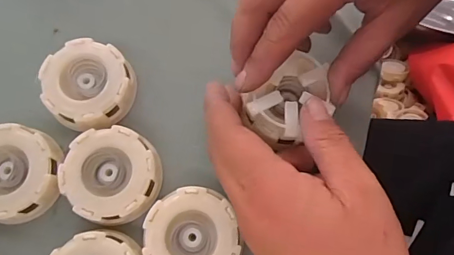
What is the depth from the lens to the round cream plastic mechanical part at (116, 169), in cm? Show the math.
Edge pixels: (57, 175), (162, 175)
Real size across the view ≈ 6.9 cm
Size in the image = 162 − 57 = 105 px
Focal length ≈ 390 px
Distance = focal length × real size / size in the image = 390 × 6.9 / 105 = 25.6 cm
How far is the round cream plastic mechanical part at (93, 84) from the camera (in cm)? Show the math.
Edge pixels: (38, 78), (136, 78)
Real size across the view ≈ 6.9 cm
Size in the image = 136 − 38 = 98 px
Distance = focal length × real size / size in the image = 390 × 6.9 / 98 = 27.5 cm
